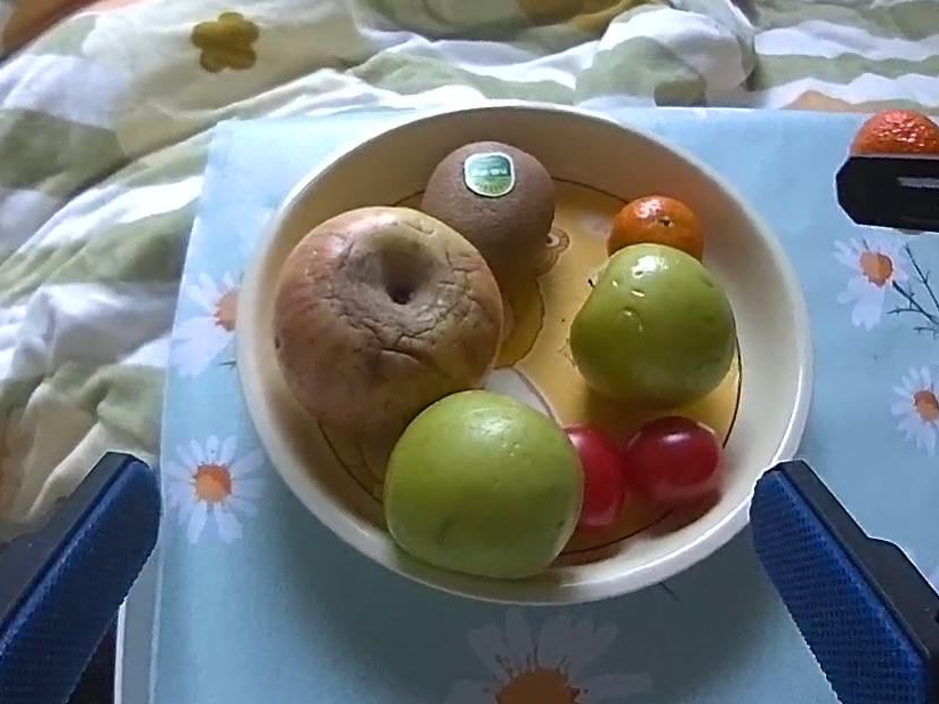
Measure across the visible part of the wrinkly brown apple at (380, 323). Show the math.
True size ≈ 7.1 cm
Edges: (301, 411), (461, 235)
Size in pixels = sqrt((461 - 301)^2 + (411 - 235)^2) = 238 px
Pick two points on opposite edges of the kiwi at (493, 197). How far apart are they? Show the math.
True size ≈ 5.1 cm
Edges: (448, 154), (547, 249)
Size in pixels = sqrt((547 - 448)^2 + (249 - 154)^2) = 137 px
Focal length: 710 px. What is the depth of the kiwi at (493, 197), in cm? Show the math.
Distance from the camera = focal length * true size / size in pixels = 710 * 5.1 / 137 = 26.4 cm
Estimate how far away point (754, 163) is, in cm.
32.9
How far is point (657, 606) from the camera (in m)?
0.20
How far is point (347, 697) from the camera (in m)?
0.18
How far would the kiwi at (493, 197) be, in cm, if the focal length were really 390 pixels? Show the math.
Distance from the camera = focal length * true size / size in pixels = 390 * 5.1 / 137 = 14.5 cm
